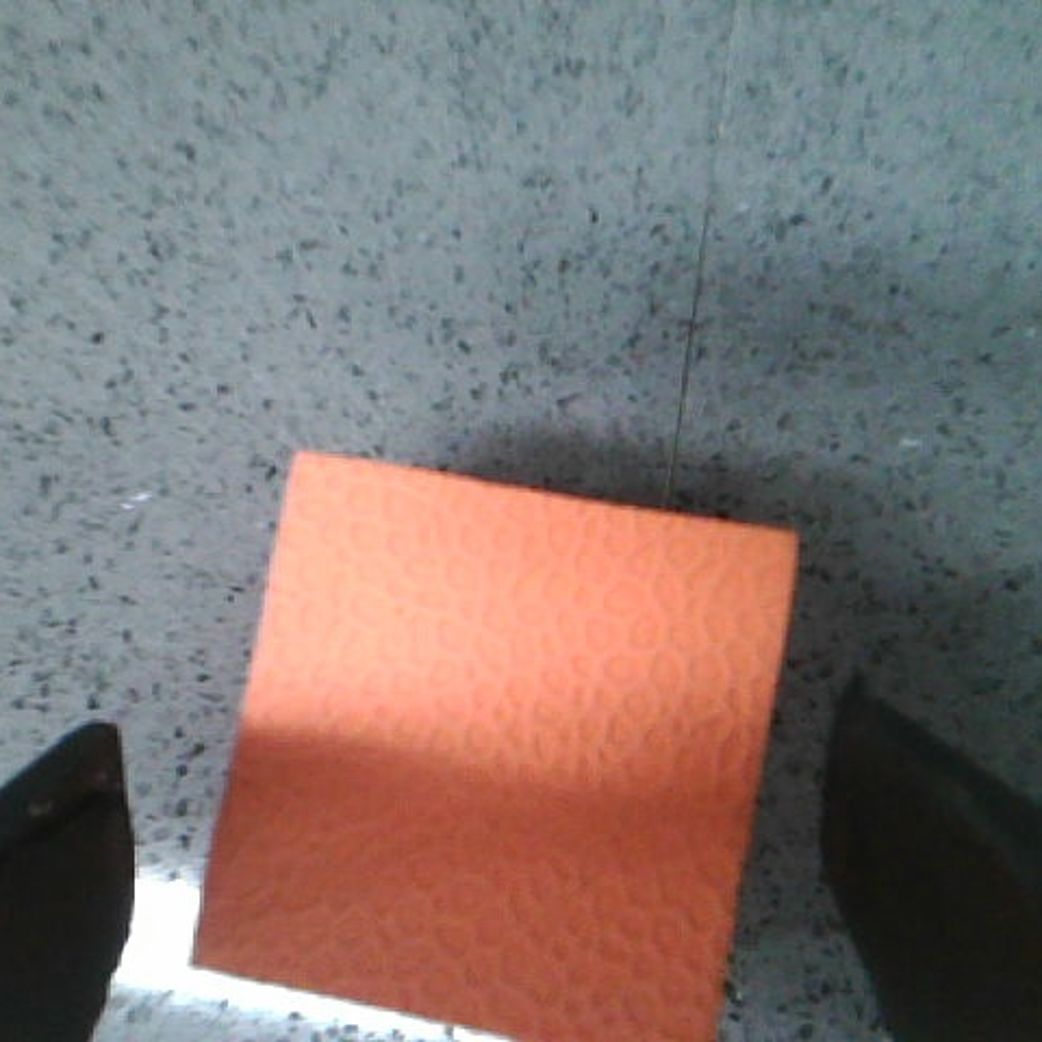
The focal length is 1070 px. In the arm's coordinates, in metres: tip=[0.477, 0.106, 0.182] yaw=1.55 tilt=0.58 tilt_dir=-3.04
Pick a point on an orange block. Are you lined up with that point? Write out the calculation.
Orange block: pixel (487, 819)
Where the gripper would land: (487, 787)
Gap right in the picture ≈ 0.000 m
Gap up in the picture ≈ -0.003 m
Picture right, in the arm's axes = (cos(yaw), sin(yaw)) = (cos(1.55), sin(1.55)) = (0.021, 1.000)
Picture up, in the arm's axes = (-sin(yaw), cos(yaw)) = (-1.000, 0.021)
Move = gap right × picture right + gap up × picture up = 0.000 × (0.021, 1.000) + (-0.003) × (-1.000, 0.021) = (0.003, 0.000) m
Goal = tip + move = (0.477, 0.106) + (0.003, 0.000) = (0.480, 0.106) m
Length of the move = √(0.003² + 0.000²) = 0.003 m
Lined up (within 0.02 m)? 0.003 < 0.02, so yes
